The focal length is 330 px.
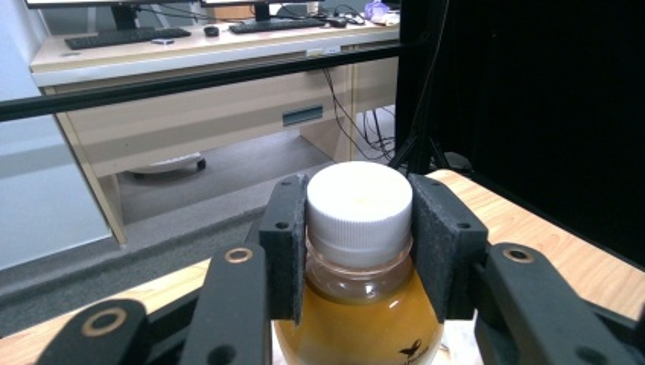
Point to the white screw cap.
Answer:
(358,207)

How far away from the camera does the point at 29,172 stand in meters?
1.083

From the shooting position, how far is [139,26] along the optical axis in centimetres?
148.3

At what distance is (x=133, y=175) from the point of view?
1.851 metres

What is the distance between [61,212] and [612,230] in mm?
2010

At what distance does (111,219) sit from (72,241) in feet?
0.499

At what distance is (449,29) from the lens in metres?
1.302

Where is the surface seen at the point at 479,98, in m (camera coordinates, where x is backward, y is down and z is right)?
(-1.509, -0.389, 0.720)

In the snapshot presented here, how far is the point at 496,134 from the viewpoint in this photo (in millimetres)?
1489

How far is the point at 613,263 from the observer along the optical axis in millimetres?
465

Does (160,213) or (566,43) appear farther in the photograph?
(160,213)

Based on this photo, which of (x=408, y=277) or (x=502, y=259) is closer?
(x=502, y=259)

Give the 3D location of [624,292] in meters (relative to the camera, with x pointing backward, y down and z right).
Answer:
(-0.425, 0.143, 0.391)

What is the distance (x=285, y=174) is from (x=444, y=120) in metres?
0.871

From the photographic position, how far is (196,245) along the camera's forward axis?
137.1 centimetres

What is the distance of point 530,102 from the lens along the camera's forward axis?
1.315m

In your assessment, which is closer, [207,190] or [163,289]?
[163,289]

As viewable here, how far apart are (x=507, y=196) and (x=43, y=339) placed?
5.375 feet
